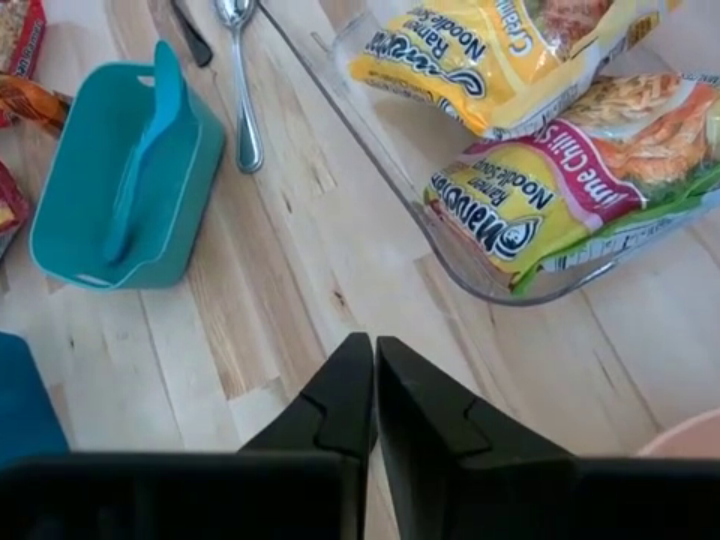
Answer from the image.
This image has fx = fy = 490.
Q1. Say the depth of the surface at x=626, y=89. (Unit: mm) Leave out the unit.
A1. 214

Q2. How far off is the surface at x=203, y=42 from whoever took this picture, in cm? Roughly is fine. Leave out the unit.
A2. 38

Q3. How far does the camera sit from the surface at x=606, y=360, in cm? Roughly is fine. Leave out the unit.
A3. 26

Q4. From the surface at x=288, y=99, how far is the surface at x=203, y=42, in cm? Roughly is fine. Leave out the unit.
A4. 10

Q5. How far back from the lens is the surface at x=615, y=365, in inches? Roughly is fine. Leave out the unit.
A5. 10

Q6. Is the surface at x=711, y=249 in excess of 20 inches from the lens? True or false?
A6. false

